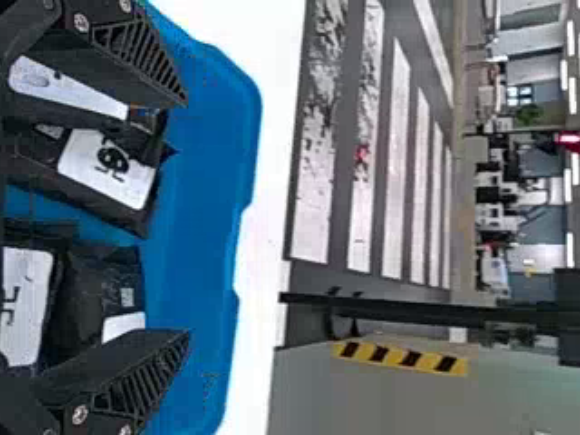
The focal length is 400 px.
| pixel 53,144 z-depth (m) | 0.27 |
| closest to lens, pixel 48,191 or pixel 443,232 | pixel 48,191 |
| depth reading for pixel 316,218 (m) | 2.21 |
